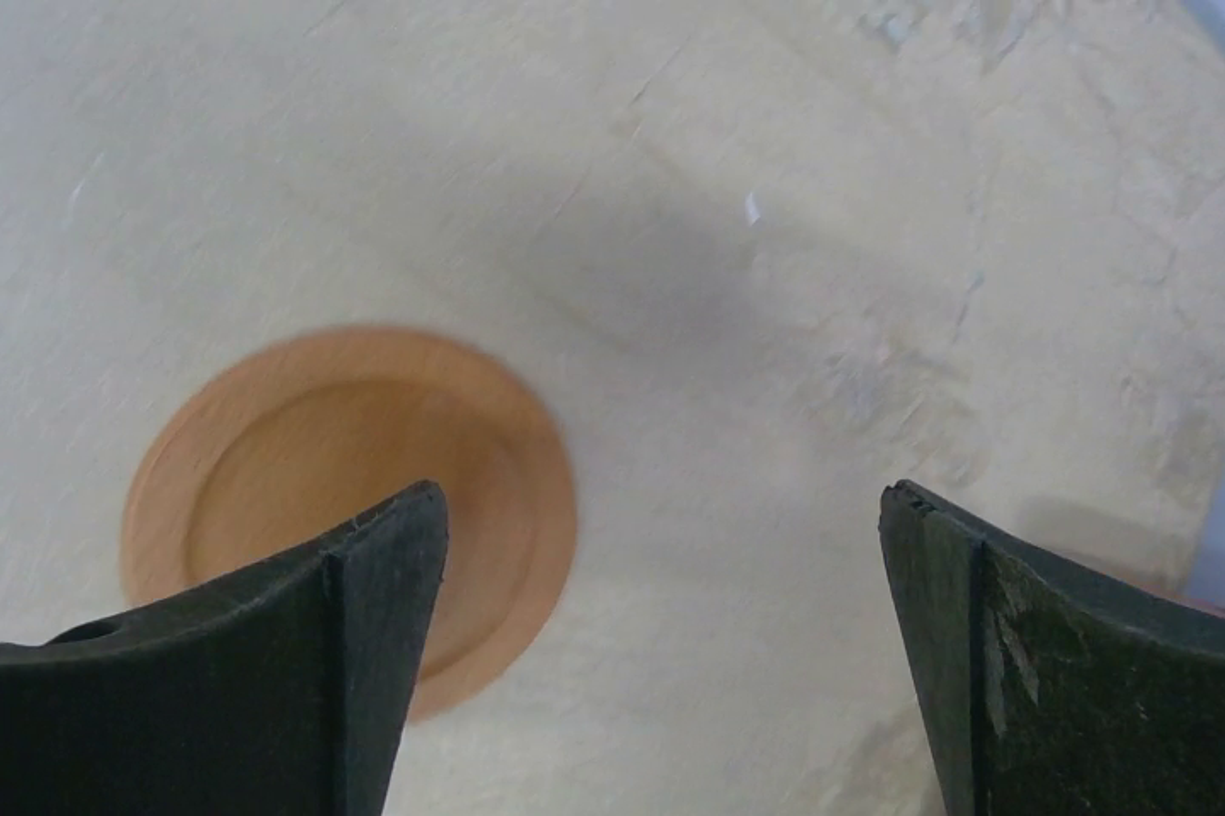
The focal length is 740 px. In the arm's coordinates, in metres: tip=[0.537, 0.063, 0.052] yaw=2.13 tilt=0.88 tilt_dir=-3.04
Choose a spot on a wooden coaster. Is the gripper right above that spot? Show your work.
Wooden coaster: pixel (363, 408)
Going straight down, the gripper lands at: (590, 462)
Gap right in the image ≈ -0.053 m
Gap up in the image ≈ 0.018 m
Image right, in the arm's axes = (cos(yaw), sin(yaw)) = (cos(2.13), sin(2.13)) = (-0.531, 0.848)
Image up, in the arm's axes = (-sin(yaw), cos(yaw)) = (-0.848, -0.531)
Move = gap right × image right + gap up × image up = -0.053 × (-0.531, 0.848) + 0.018 × (-0.848, -0.531) = (0.013, -0.055) m
New position = tip + move = (0.537, 0.063) + (0.013, -0.055) = (0.550, 0.008) m
Distance to move = √(0.013² + (-0.055)²) = 0.057 m
Lined up (within 0.02 m)? 0.057 ≥ 0.02, so no
